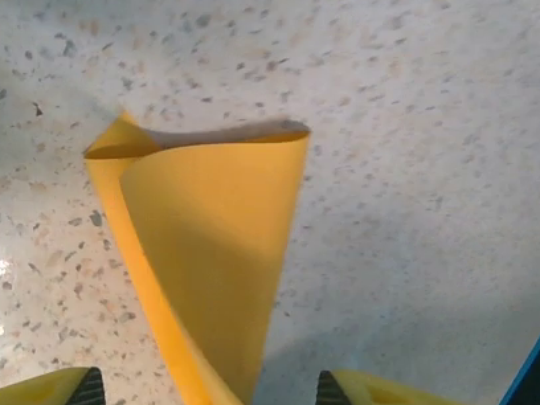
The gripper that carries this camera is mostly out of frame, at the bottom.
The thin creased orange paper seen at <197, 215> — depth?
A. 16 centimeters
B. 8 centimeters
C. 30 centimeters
A.
